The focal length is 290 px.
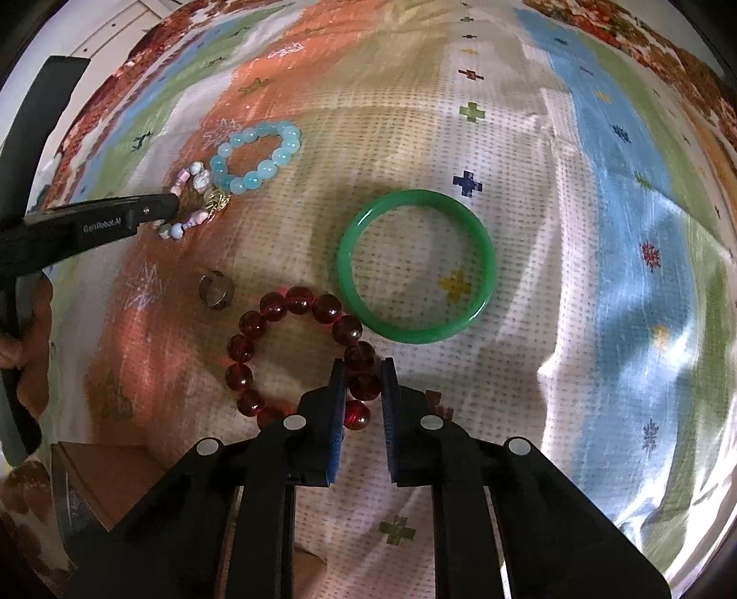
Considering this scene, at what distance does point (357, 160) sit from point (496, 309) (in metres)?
0.11

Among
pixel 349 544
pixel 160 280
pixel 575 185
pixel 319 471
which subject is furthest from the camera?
pixel 160 280

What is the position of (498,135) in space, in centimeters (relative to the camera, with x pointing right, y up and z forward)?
(8.0, 10.1, 14.1)

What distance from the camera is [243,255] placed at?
0.14m

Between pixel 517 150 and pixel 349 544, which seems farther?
pixel 517 150

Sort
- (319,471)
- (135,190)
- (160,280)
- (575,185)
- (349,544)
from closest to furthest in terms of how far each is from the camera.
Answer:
(319,471) → (349,544) → (575,185) → (160,280) → (135,190)

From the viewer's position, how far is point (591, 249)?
0.12 metres

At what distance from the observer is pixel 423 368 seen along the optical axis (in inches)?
4.63

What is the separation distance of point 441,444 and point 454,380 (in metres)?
0.05

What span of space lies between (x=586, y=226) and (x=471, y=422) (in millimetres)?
125

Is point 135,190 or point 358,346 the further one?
point 135,190

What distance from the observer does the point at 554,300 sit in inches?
4.54

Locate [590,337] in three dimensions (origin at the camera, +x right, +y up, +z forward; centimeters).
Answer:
(11.1, -1.8, 10.9)

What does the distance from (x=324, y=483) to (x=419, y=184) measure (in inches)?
5.44

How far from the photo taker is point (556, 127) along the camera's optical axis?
0.14 meters

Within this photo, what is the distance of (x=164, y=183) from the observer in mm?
175

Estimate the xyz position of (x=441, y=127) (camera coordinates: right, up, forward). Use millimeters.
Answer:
(45, 106, 147)

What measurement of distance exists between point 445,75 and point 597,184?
0.447ft

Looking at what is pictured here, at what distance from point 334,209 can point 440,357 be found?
90mm

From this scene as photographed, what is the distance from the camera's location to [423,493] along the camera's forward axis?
100 mm

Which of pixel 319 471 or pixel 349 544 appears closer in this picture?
pixel 319 471

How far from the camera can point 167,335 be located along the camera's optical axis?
0.449ft

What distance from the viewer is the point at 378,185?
5.59 inches
